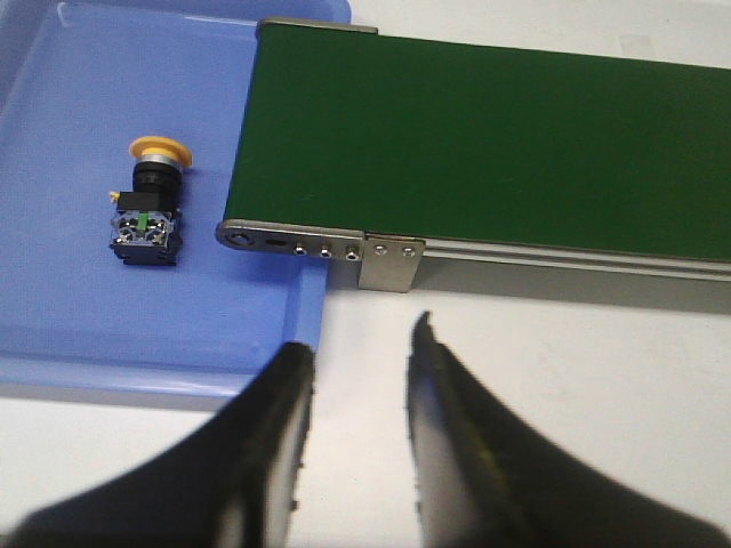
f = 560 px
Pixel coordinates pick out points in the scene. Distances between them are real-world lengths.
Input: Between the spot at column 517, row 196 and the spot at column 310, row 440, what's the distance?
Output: approximately 7.2 inches
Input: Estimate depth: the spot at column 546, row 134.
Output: approximately 13.6 inches
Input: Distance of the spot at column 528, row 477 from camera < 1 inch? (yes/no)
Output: no
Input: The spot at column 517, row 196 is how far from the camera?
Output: approximately 12.7 inches
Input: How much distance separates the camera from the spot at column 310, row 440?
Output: approximately 12.6 inches
